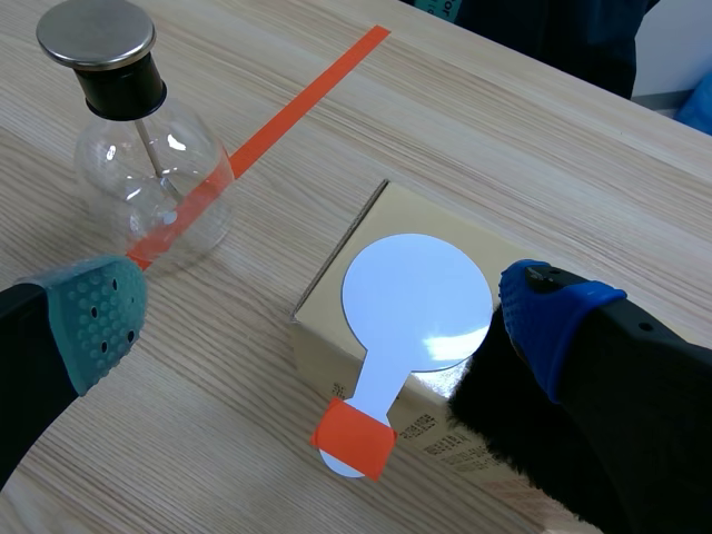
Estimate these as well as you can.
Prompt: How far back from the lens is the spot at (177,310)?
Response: Approximately 30.8 cm

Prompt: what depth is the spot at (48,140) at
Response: Approximately 36.4 cm

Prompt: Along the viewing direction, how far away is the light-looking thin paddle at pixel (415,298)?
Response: Approximately 20.4 cm

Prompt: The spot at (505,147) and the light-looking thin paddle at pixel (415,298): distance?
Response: Approximately 28.1 cm

